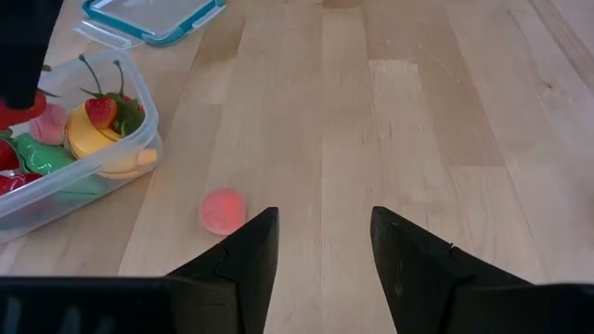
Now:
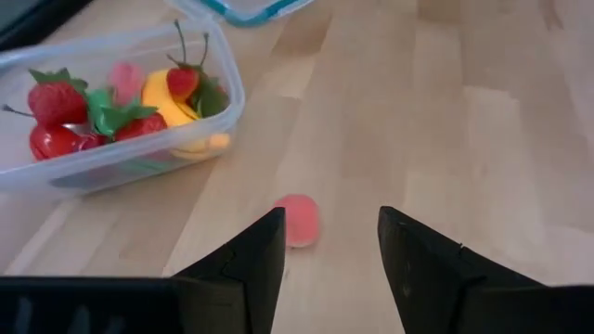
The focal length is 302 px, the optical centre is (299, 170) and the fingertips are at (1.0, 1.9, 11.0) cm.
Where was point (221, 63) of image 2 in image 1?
[134, 85]
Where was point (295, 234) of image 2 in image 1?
[224, 224]
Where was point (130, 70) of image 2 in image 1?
[51, 110]
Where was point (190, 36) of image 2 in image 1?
[99, 67]
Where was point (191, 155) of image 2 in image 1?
[124, 175]
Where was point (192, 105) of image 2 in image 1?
[115, 129]
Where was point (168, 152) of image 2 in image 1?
[101, 176]
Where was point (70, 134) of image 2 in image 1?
[1, 179]
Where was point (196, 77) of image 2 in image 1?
[113, 103]
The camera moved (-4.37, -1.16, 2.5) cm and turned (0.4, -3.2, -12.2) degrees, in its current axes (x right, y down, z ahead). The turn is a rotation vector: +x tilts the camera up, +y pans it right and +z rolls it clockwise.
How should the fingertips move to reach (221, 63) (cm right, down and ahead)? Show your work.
In image 1: (134, 85)
Lens distortion: small
With the camera's turn undone = (134, 85) rotated by (-0.4, 3.2, 12.2) degrees = (176, 59)
Disparity in x = 176 - 221 = -45 px
Pixels from centre = 176 - 299 = -123 px
Depth = (focal length * move right - pixels from centre * move ahead) / disparity = (302 * (-4.37) - (-123) * 2.5) / (-45) = (-1319.74 - (-307.5)) / (-45) = -1012.24 / (-45) = 22.5 cm
Right of the camera = (x - centre x) * depth / focal length = (221 - 299) * 22.5 / 302 = -5.8 cm
Down from the camera = (y - centre y) * depth / focal length = (63 - 170) * 22.5 / 302 = -8.0 cm
From the fingertips = (right, down, depth) - fingertips = (-5.8, -8.0, 22.5) - (1.0, 1.9, 11.0) = (-6.8, -9.9, 11.5) cm
Between the fingers? no
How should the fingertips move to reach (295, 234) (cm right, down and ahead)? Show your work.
In image 1: (224, 224)
Lens distortion: small
With the camera's turn undone = (224, 224) rotated by (-0.4, 3.2, 12.2) degrees = (232, 210)
Disparity in x = 232 - 295 = -63 px
Pixels from centre = 232 - 299 = -67 px
Depth = (focal length * move right - pixels from centre * move ahead) / disparity = (302 * (-4.37) - (-67) * 2.5) / (-63) = (-1319.74 - (-167.5)) / (-63) = -1152.24 / (-63) = 18.3 cm
Right of the camera = (x - centre x) * depth / focal length = (295 - 299) * 18.3 / 302 = -0.2 cm
Down from the camera = (y - centre y) * depth / focal length = (234 - 170) * 18.3 / 302 = 3.9 cm
From the fingertips = (right, down, depth) - fingertips = (-0.2, 3.9, 18.3) - (1.0, 1.9, 11.0) = (-1.2, 2.0, 7.3) cm
Between the fingers? no
